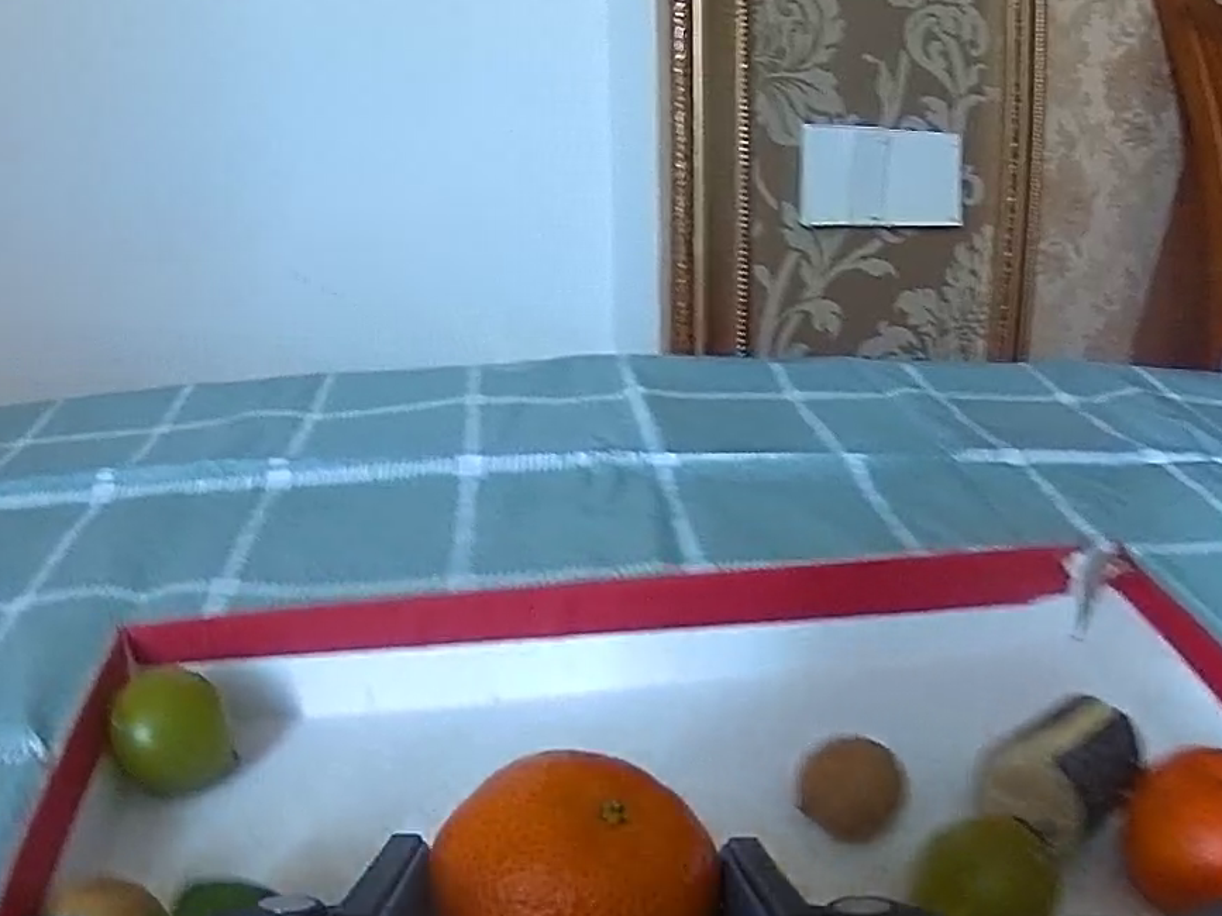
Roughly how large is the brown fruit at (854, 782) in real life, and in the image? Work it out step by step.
Actual size ≈ 2.5 cm
Opposite edges: (820, 826), (883, 746)
Size in the image = sqrt((883 - 820)^2 + (826 - 746)^2) = 102 px
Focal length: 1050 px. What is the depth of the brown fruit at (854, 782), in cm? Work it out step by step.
Distance from the camera = focal length * actual size / size in the image = 1050 * 2.5 / 102 = 25.7 cm
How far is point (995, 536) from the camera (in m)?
0.415
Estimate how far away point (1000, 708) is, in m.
0.300
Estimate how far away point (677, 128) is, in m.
0.754
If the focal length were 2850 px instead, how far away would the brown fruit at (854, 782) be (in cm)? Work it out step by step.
Distance from the camera = focal length * actual size / size in the image = 2850 * 2.5 / 102 = 69.9 cm
